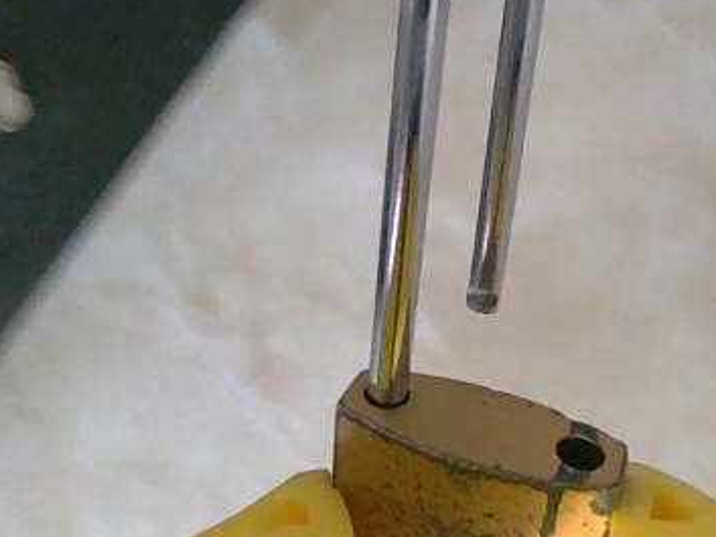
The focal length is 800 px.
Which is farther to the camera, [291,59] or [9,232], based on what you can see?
[9,232]

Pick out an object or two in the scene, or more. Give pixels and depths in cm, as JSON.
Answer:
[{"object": "silver shackle", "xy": [406, 175], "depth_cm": 8.4}, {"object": "padlock", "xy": [461, 505], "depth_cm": 8.1}]

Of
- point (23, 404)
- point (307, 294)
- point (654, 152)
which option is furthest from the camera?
point (23, 404)

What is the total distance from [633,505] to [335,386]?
12.8cm

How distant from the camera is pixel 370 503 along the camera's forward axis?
0.085 meters

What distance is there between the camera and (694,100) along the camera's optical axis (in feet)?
0.500

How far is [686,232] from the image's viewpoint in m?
0.153

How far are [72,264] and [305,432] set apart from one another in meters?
0.101

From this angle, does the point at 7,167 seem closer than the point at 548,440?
No

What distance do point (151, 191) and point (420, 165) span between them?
6.70 inches

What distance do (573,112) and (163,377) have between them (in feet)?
0.452

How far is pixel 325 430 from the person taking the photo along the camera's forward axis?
0.203m

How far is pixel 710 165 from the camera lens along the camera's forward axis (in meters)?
0.151

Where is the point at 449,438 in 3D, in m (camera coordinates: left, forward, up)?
(-0.010, 0.083, -0.018)

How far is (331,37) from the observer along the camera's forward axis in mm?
204

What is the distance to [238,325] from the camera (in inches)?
8.64

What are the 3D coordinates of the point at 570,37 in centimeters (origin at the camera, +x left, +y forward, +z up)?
(-4.6, 16.7, 5.0)

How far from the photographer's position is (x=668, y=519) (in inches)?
3.00
